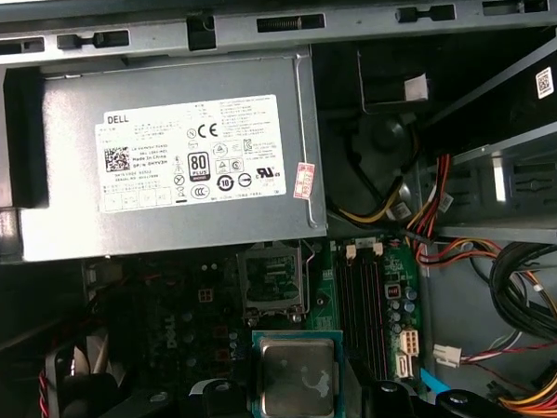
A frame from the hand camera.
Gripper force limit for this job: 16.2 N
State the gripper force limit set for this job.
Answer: 16.2 N
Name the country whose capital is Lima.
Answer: Lima is the capital of Peru.
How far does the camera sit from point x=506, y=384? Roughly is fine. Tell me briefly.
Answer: Roughly 0.30 m.
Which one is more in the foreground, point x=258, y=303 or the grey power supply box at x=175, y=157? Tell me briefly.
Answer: The grey power supply box at x=175, y=157.
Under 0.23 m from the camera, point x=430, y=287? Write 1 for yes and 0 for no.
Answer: 0
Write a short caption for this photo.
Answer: Inside of an open desktop computer
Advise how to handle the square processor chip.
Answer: Hold it gently by its edges and avoid touching the contacts underneath.
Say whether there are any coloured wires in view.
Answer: Yes, there are.
